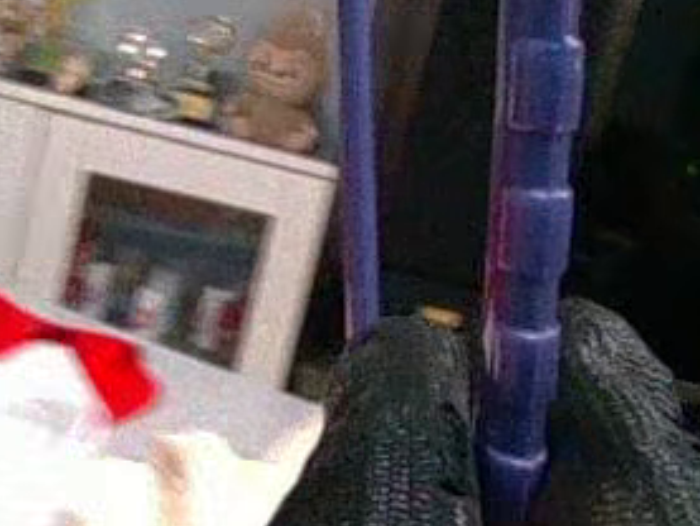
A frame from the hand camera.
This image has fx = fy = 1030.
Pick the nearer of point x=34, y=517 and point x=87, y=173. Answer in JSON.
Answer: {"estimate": "point x=34, y=517"}
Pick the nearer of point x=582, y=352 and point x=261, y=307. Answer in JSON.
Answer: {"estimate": "point x=582, y=352"}
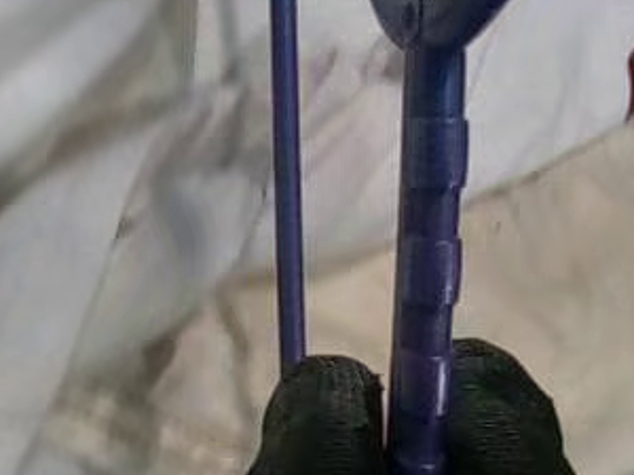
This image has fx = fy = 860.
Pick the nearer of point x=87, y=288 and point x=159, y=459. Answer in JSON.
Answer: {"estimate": "point x=87, y=288"}
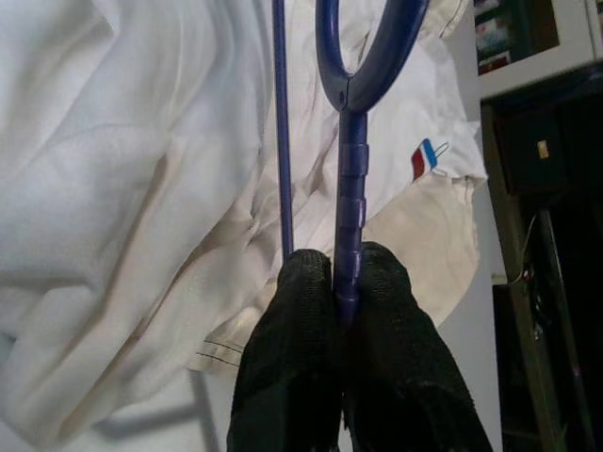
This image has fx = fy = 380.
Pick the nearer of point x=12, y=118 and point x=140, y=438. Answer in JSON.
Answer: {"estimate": "point x=12, y=118"}
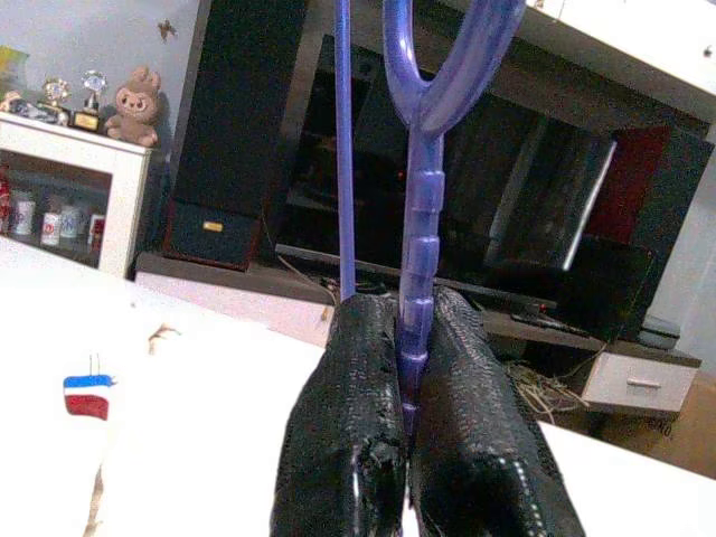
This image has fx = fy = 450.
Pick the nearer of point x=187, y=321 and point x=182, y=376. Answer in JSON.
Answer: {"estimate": "point x=182, y=376"}
